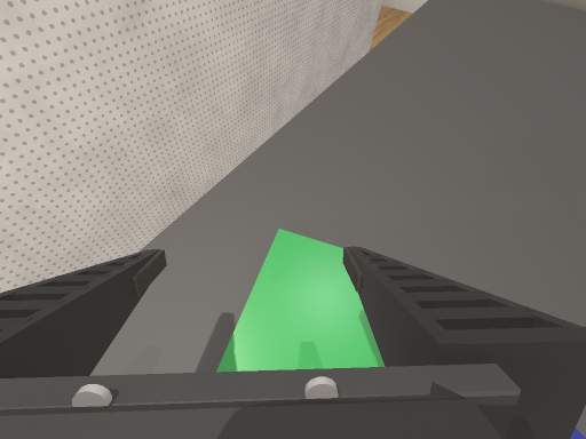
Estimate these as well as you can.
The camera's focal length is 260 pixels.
Looking at the image, how far left or right of the fingertips is the tile? Give it in centimeters.

right: 2.1

How far laterally do the gripper fingers have to travel to be aligned with point 505,197? Give it in centimeters.

right: 20.0

In this wrist-cam shot, is point 124,81 on the left or the right side of the fingers?

left

how far to point 396,52 from the fingertips
Give it in centimeters. Just the number.

41.7

How far is the tile from me, looking through this camera? Give it in centimeters. Just the number.

15.4

